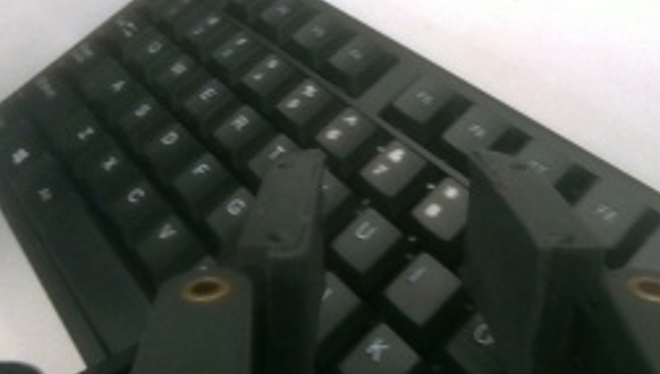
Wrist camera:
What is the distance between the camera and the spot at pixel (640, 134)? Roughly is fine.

16 cm

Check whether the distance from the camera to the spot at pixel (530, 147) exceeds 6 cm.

yes

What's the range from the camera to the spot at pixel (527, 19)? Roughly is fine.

20 cm

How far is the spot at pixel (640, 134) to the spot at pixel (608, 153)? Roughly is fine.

1 cm

